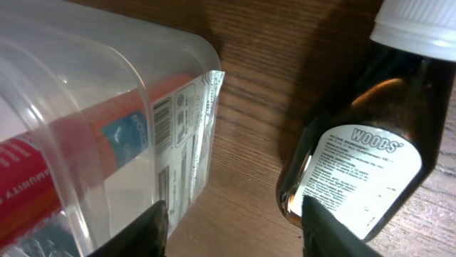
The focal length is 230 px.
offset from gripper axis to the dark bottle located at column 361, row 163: 2.1 inches to the right, 0.8 inches up
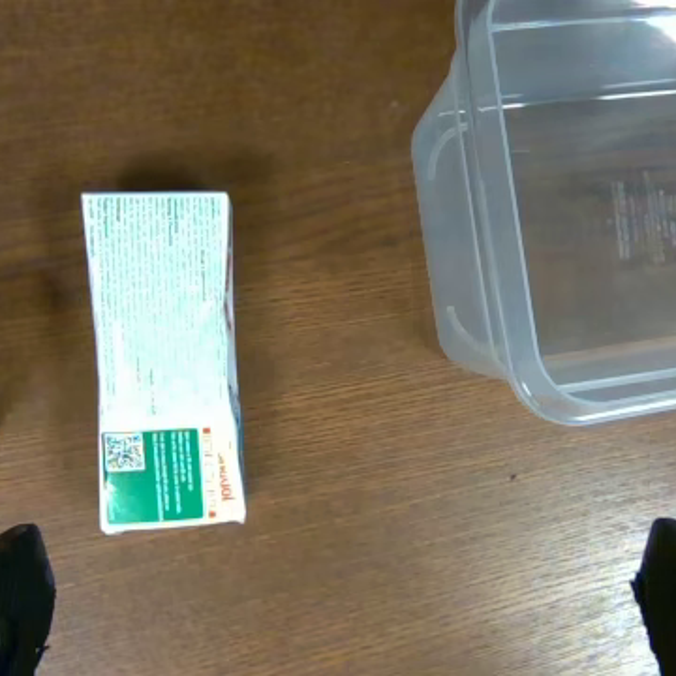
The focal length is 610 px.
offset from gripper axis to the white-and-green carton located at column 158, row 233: 2.6 inches to the left, 0.5 inches up
